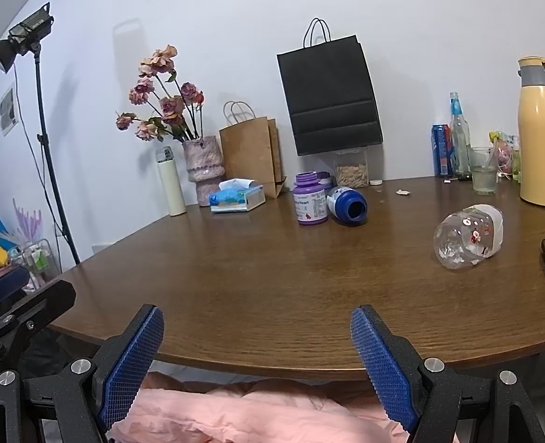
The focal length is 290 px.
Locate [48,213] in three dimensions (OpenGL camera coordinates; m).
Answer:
(-1.458, 0.059, -1.472)

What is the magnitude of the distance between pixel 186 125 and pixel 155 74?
0.210 m

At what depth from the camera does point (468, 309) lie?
226 mm

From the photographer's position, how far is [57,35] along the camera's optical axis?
105.4 centimetres

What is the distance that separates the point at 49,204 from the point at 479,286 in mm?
1925

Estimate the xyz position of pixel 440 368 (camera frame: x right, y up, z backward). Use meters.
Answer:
(0.053, -0.045, -0.070)

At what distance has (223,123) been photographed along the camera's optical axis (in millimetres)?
984

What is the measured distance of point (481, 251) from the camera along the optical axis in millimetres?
283

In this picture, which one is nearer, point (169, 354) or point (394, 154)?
point (169, 354)

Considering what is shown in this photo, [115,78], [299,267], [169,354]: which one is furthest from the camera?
[115,78]

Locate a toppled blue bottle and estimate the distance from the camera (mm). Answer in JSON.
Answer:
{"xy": [349, 205], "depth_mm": 492}

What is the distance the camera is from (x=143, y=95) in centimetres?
86.4

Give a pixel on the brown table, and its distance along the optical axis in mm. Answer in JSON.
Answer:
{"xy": [262, 276], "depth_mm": 393}

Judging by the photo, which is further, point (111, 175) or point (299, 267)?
point (111, 175)

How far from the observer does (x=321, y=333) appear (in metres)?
0.253

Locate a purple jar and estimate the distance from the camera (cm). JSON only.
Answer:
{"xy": [310, 205], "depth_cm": 55.5}

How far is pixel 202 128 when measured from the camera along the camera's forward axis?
100.9 centimetres

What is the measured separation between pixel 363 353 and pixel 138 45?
1.330 m

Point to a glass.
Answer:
(483, 177)

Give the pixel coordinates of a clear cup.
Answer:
(468, 236)

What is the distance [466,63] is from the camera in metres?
0.681

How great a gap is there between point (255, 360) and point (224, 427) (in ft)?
0.273

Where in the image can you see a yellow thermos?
(543, 140)
